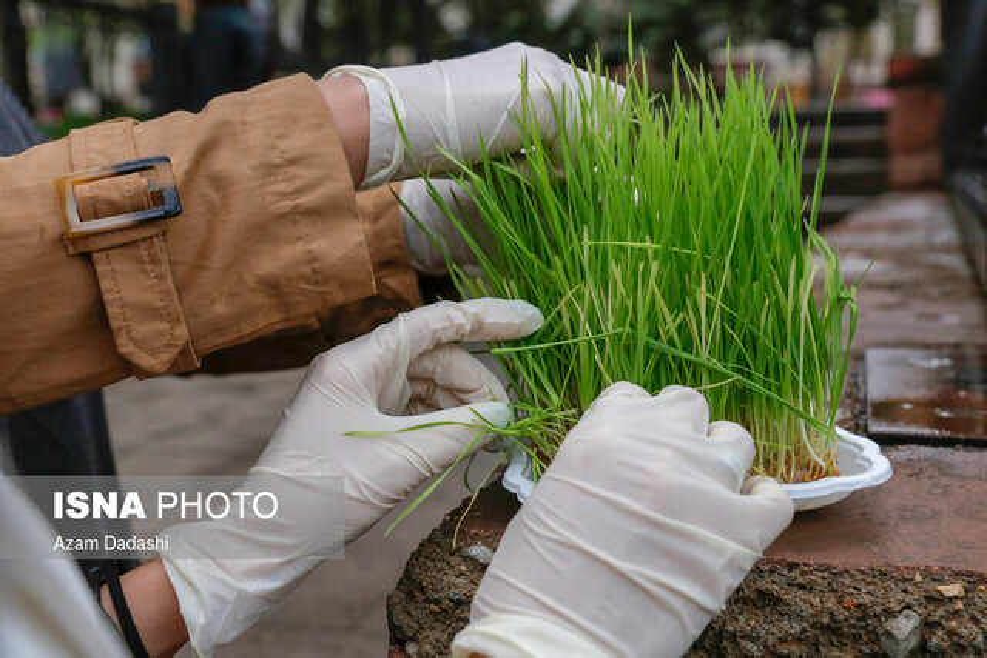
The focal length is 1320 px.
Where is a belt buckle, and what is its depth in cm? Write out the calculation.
Pixel: (124, 219)
Endpoints: (60, 207), (173, 185)
Size in pixels = sqrt((173 - 60)^2 + (207 - 185)^2) = 115 px
Physical size ≈ 5.8 cm
Depth = focal length * physical size / size in pixels = 1320 * 5.8 / 115 = 66.6 cm
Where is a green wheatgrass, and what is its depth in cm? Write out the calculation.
Pixel: (666, 264)
Endpoints: (515, 122), (836, 409)
Size in pixels = sqrt((836 - 515)^2 + (409 - 122)^2) = 431 px
Physical size ≈ 22.9 cm
Depth = focal length * physical size / size in pixels = 1320 * 22.9 / 431 = 70.1 cm
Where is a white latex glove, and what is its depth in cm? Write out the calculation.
Pixel: (458, 108)
Endpoints: (372, 130), (616, 83)
Size in pixels = sqrt((616 - 372)^2 + (130 - 83)^2) = 248 px
Physical size ≈ 14.2 cm
Depth = focal length * physical size / size in pixels = 1320 * 14.2 / 248 = 75.6 cm
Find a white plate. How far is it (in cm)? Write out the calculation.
Pixel: (804, 495)
Endpoints: (505, 476), (890, 473)
Size in pixels = sqrt((890 - 505)^2 + (476 - 473)^2) = 385 px
Physical size ≈ 20.3 cm
Depth = focal length * physical size / size in pixels = 1320 * 20.3 / 385 = 69.6 cm
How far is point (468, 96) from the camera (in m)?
0.75
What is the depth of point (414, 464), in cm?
72.2
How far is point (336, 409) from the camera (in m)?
0.73
